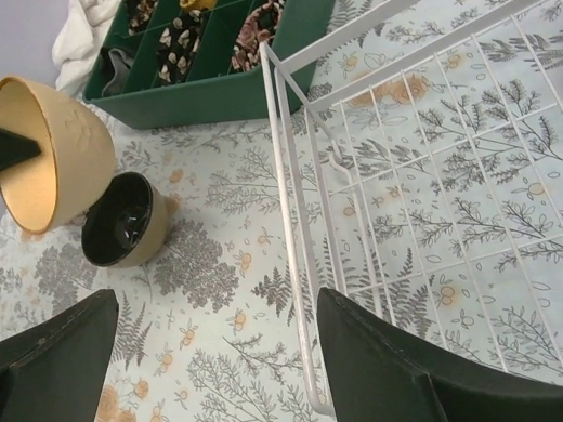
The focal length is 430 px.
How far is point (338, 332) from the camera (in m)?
0.124
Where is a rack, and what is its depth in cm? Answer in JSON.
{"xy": [449, 249], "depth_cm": 31.3}
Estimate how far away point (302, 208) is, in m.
0.278
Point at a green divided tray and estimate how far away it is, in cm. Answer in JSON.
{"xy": [215, 93], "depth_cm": 43.7}
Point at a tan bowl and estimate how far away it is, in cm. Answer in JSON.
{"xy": [79, 184], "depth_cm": 28.5}
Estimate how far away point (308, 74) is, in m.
0.437
